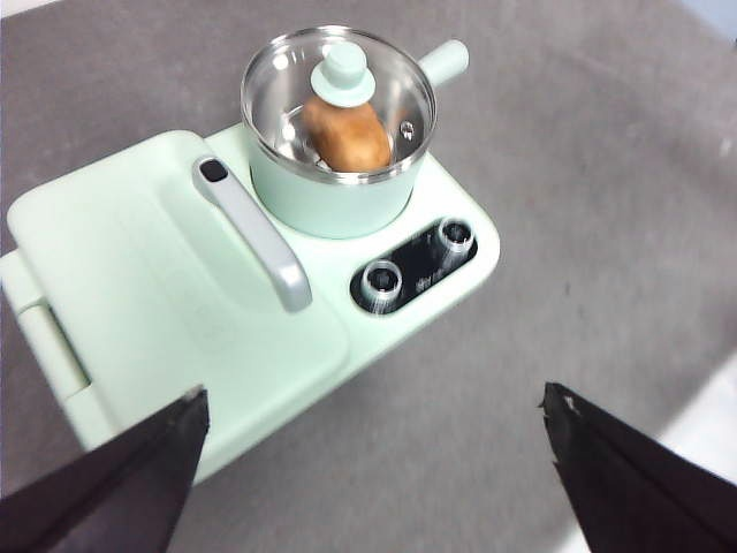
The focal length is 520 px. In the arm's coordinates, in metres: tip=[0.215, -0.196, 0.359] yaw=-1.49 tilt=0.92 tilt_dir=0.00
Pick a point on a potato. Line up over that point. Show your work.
Potato: pixel (349, 135)
Going straight down, the gripper lands at: (332, 542)
Offset right in the image ≈ -0.004 m
Offset up in the image ≈ 0.273 m
Image right, in the arm's axes = (cos(yaw), sin(yaw)) = (cos(-1.49), sin(-1.49)) = (0.081, -0.997)
Image up, in the arm's axes = (-sin(yaw), cos(yaw)) = (0.997, 0.081)
Move = offset right × image right + offset up × image up = -0.004 × (0.081, -0.997) + 0.273 × (0.997, 0.081) = (0.272, 0.026) m
Goal = tip + move = (0.215, -0.196) + (0.272, 0.026) = (0.487, -0.170) m
Length of the move = √(0.272² + 0.026²) = 0.273 m
Already lined up (within 0.02 m)? 0.273 ≥ 0.02, so no
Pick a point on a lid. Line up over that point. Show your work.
Lid: pixel (347, 66)
Going straight down, the gripper lands at: (332, 542)
Offset right in the image ≈ -0.010 m (as if seen from straight overhead; perspective puts the point's pixel right of the landing spot)
Offset up in the image ≈ 0.291 m
Image right, in the arm's axes = (cos(yaw), sin(yaw)) = (cos(-1.49), sin(-1.49)) = (0.081, -0.997)
Image up, in the arm's axes = (-sin(yaw), cos(yaw)) = (0.997, 0.081)
Move = offset right × image right + offset up × image up = -0.010 × (0.081, -0.997) + 0.291 × (0.997, 0.081) = (0.289, 0.034) m
Goal = tip + move = (0.215, -0.196) + (0.289, 0.034) = (0.504, -0.162) m
Length of the move = √(0.289² + 0.034²) = 0.291 m
Already lined up (within 0.02 m)? 0.291 ≥ 0.02, so no
